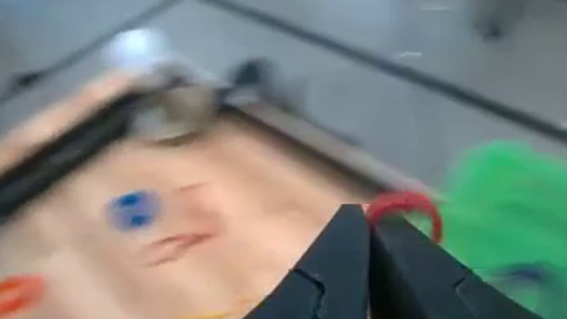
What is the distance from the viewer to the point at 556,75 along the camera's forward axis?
182.3 cm

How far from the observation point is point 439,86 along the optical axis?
193.3cm

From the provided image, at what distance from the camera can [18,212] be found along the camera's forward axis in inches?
27.29

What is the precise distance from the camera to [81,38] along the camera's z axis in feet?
9.37

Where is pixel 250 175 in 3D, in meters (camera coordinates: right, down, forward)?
(-0.039, 0.019, 0.643)

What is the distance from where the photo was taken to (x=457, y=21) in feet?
7.25

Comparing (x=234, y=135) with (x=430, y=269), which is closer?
(x=430, y=269)

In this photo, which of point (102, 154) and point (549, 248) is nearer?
point (549, 248)

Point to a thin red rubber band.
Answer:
[407, 203]

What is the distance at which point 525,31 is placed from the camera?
6.720 feet

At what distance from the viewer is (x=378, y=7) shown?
245.8 centimetres

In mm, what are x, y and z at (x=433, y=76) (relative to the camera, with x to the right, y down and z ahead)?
(583, -321, 1979)

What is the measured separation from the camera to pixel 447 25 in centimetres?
220.8

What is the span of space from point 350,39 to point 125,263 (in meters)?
1.89

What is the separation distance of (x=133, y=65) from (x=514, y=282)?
50.5cm

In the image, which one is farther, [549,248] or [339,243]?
[549,248]

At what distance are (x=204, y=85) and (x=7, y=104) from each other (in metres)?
2.15

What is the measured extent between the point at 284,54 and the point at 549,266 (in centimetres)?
209.5
